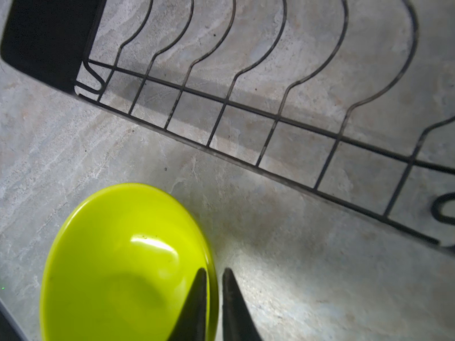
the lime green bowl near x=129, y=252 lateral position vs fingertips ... left 6 cm
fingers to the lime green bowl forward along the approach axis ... 3 cm
